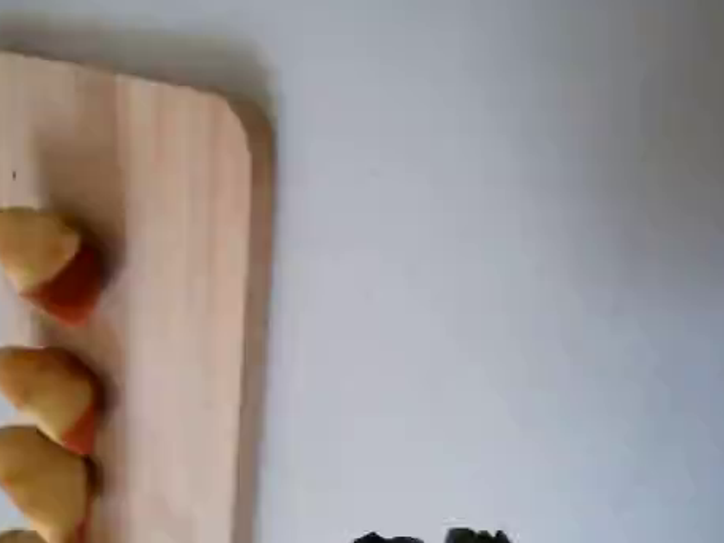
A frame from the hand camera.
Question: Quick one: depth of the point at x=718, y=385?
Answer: 4.0 in

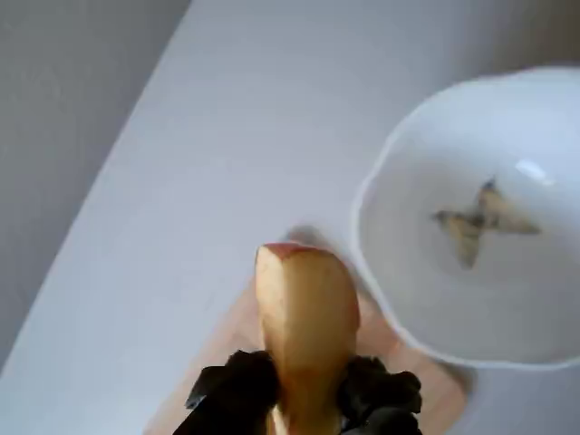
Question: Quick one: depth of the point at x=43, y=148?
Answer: 11.9 in

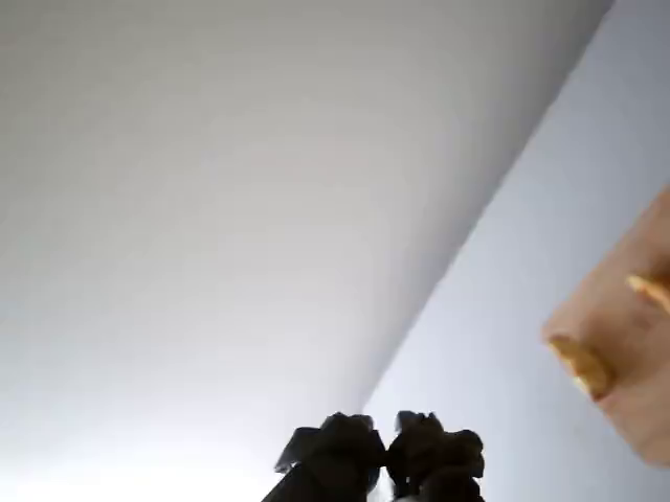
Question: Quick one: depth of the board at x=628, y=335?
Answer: 11.4 in

